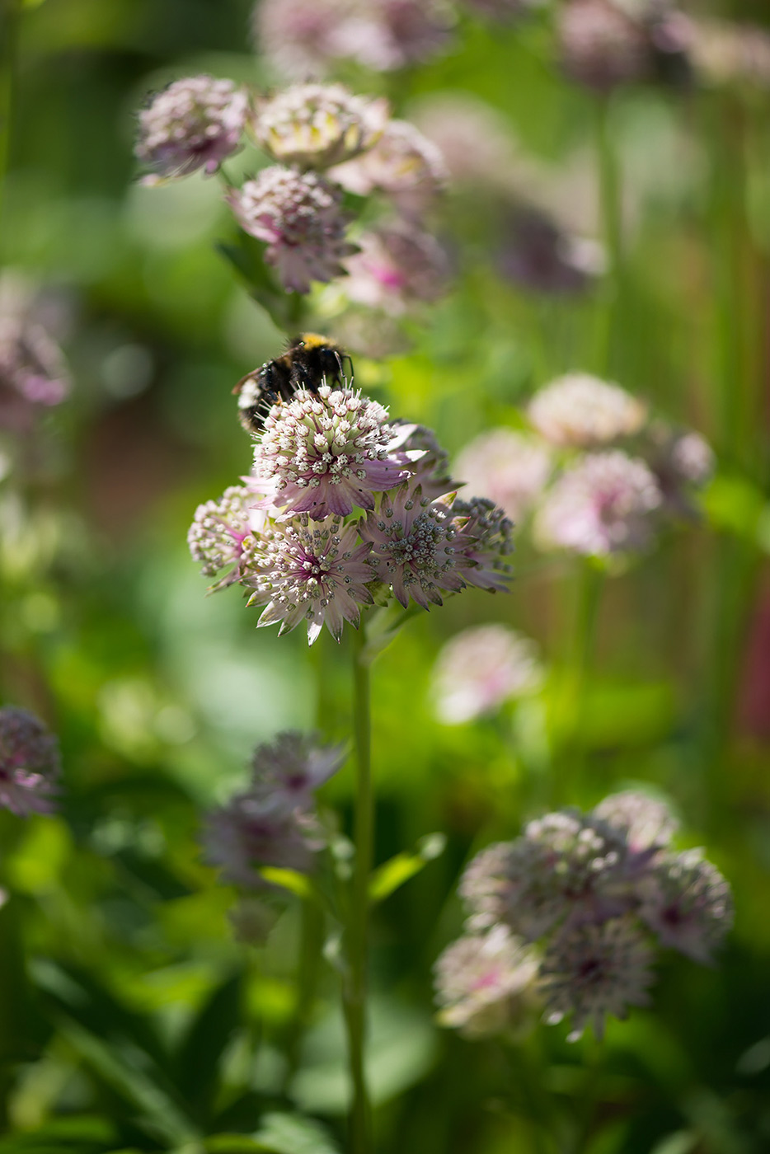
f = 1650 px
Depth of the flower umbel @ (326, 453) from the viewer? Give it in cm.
31.3 cm.
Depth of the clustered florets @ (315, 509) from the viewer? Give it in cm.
31.4 cm.
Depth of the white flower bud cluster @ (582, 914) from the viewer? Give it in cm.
35.0 cm.
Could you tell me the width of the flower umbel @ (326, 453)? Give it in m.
0.027 m.
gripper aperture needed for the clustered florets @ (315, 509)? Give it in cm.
6.0 cm.
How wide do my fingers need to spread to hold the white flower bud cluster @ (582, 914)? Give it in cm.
6.4 cm.
